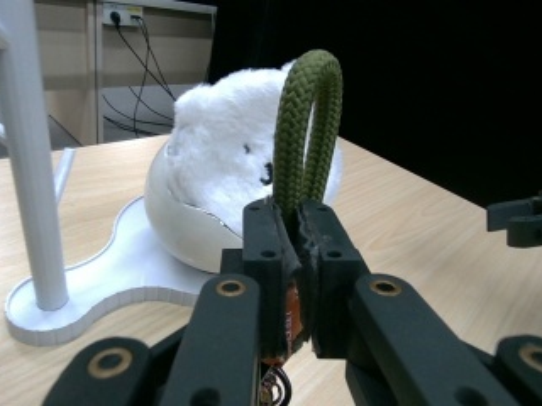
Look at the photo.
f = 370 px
Q: If you stretched a string from pixel (x=19, y=154) straight to the white bowl at pixel (x=178, y=222), how long would it be (cm)?
A: about 10.7 cm
Q: dist pixel (x=4, y=234) to pixel (x=121, y=252) (cm)?
A: about 11.0 cm
Q: I need to know which is nearer the camera, the white bowl at pixel (x=178, y=222) or pixel (x=536, y=308).
A: the white bowl at pixel (x=178, y=222)
